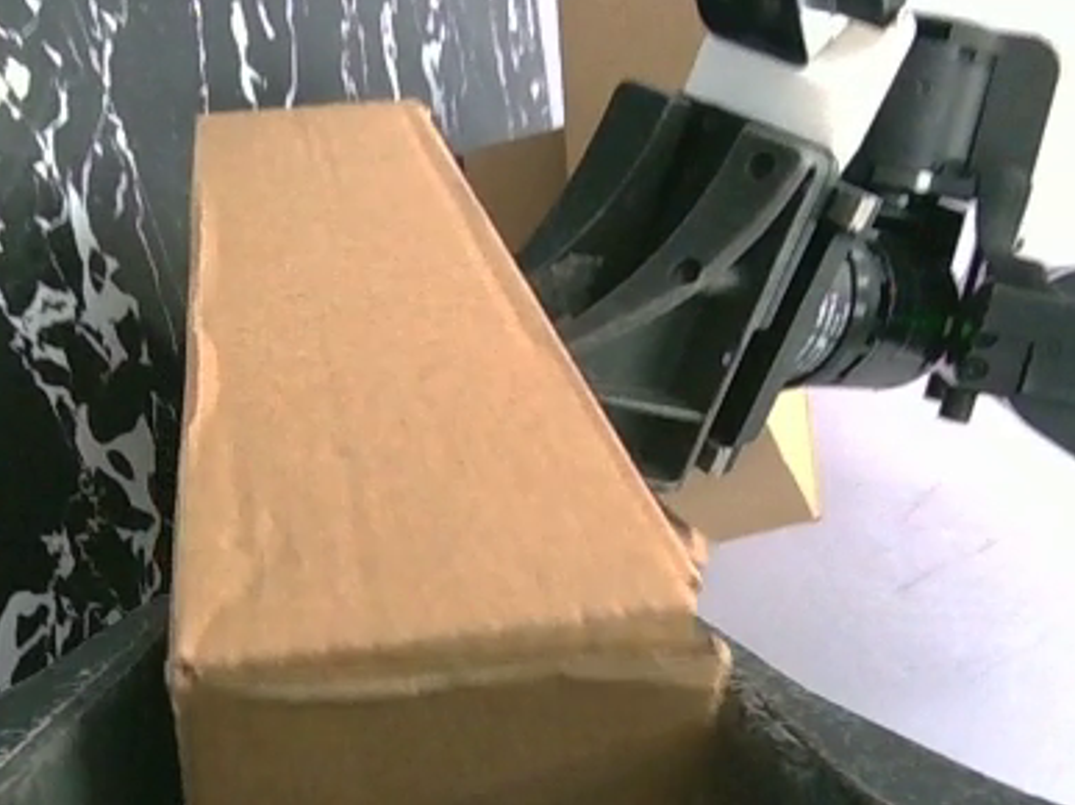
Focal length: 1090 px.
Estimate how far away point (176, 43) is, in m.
0.280
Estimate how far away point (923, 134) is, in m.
0.321
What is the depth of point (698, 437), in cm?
30.4
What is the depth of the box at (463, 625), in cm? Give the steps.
True size: about 4.9 cm
Edge pixels: (170, 625), (701, 625)
Size in the image = 701 - 170 = 531 px
Distance from the camera = focal length * true size / size in the image = 1090 * 4.9 / 531 = 10.1 cm
